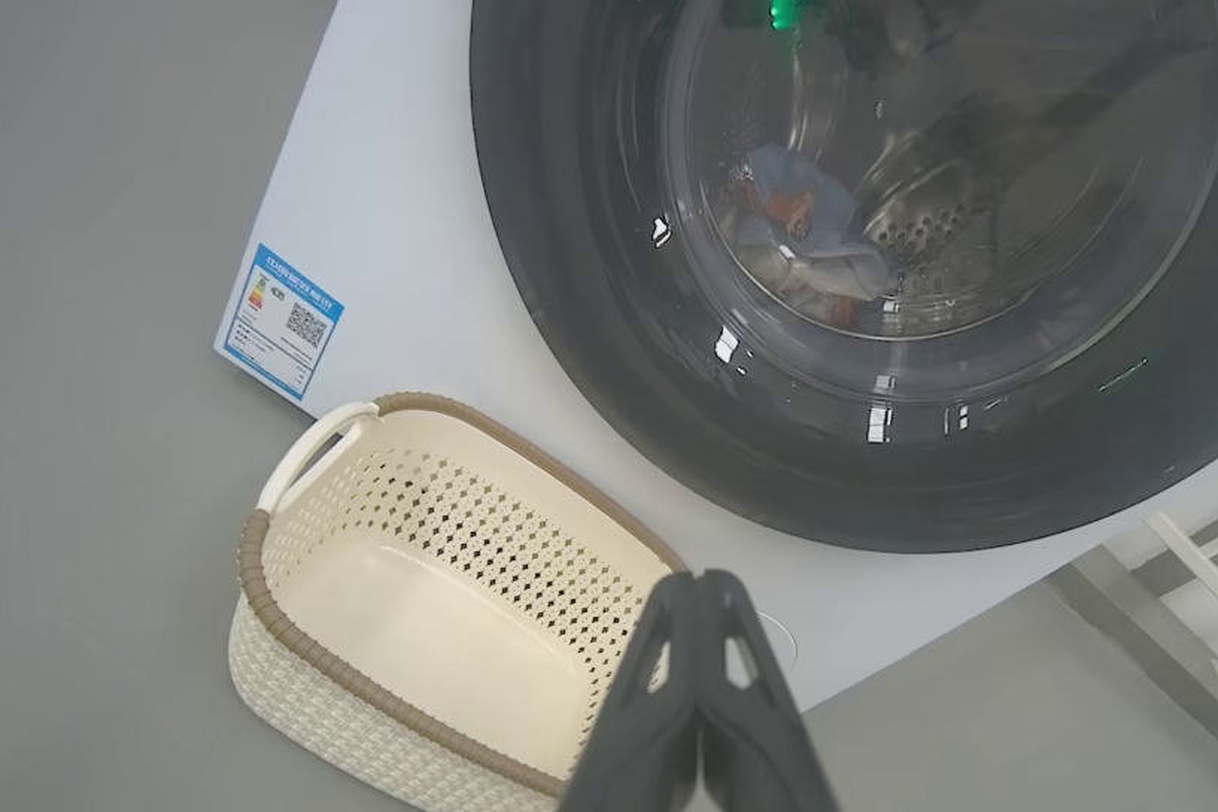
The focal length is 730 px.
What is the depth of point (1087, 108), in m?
0.386
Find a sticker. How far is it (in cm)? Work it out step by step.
Pixel: (284, 319)
Opposite edges: (238, 301), (327, 344)
Size in pixels = √((327 − 238)² + (344 − 301)²) = 99 px
Actual size ≈ 6.9 cm
Depth = focal length × actual size ÷ size in pixels = 730 × 6.9 ÷ 99 = 50.9 cm
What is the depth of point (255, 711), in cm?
39.2
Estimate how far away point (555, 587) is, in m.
0.579
